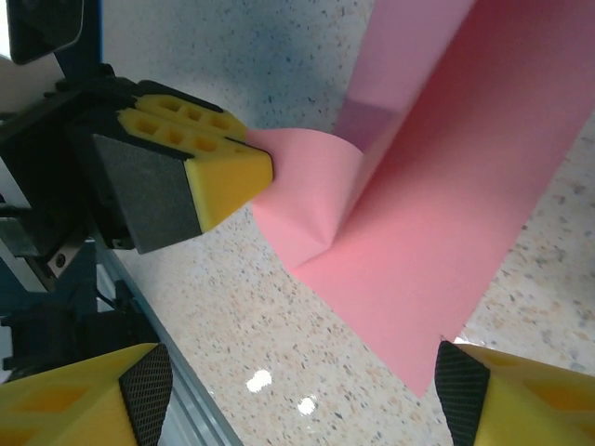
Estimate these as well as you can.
Relative to the camera, the surface at (294, 239) is deeper than the surface at (415, 85) by 28 mm.
The range from the camera to the surface at (196, 337) is 343 mm.
Straight-line distance, the surface at (196, 337) to the surface at (540, 177): 313 mm.
Relative to the camera, the surface at (420, 221) sits at a depth of 146 mm.
The scene depth at the surface at (125, 70) is 489 mm.
The range from the camera to the surface at (6, 223) is 124 mm.
The camera is separated from the surface at (540, 177) by 111 mm.
